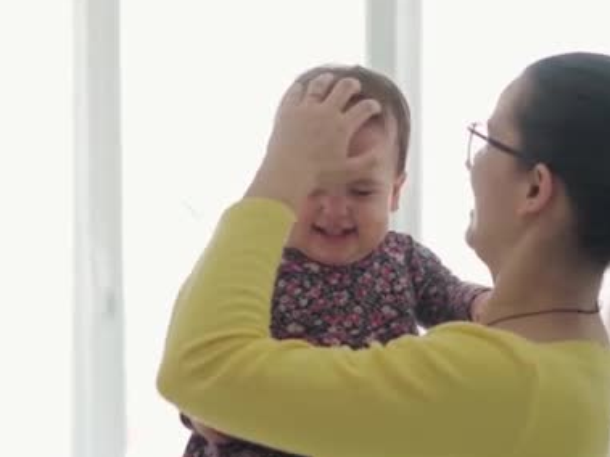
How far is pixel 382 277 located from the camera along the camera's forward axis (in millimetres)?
1287

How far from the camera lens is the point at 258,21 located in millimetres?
2848

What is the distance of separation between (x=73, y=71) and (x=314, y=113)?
2.03 meters

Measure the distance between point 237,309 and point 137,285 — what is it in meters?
2.08

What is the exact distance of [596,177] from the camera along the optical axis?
37.5 inches

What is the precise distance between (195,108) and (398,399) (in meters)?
2.08

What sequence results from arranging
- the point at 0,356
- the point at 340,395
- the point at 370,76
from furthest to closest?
the point at 0,356 > the point at 370,76 > the point at 340,395

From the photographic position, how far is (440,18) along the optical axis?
9.44 ft

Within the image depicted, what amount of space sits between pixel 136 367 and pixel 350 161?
2.04 m

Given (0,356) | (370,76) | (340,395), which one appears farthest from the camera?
(0,356)

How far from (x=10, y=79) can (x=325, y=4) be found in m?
0.82

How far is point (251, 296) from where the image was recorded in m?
0.86

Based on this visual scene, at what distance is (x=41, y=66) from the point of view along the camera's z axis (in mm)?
2838

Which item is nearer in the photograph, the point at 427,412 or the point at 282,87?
the point at 427,412

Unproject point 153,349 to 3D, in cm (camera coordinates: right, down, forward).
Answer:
(-40, 32, 291)

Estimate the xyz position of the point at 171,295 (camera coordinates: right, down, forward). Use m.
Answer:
(-0.35, 0.17, 2.91)

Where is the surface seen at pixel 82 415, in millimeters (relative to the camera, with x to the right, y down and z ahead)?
(-568, 479, 2844)

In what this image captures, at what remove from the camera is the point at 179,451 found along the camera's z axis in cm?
289

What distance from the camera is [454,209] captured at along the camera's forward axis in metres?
2.86

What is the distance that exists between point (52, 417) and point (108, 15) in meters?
1.03

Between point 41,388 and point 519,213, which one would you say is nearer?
point 519,213

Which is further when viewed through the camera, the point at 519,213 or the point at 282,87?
the point at 282,87

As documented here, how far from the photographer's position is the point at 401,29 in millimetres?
2854
